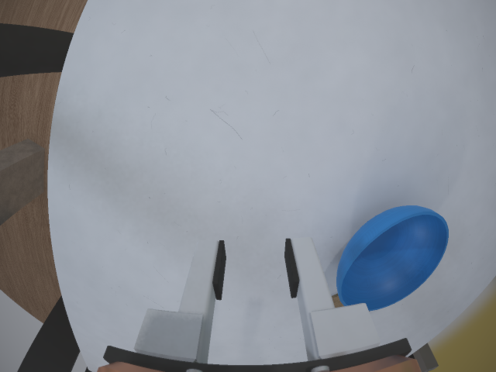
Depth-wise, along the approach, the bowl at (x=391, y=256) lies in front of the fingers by 8.0 cm.
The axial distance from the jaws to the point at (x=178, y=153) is 8.6 cm.
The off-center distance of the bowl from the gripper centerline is 16.9 cm to the right.
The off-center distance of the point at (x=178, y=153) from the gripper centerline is 6.1 cm to the left.
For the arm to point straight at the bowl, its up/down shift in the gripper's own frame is 9.8 cm down.
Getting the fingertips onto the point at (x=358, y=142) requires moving 9.0 cm to the right, 3.4 cm up and 8.8 cm forward.
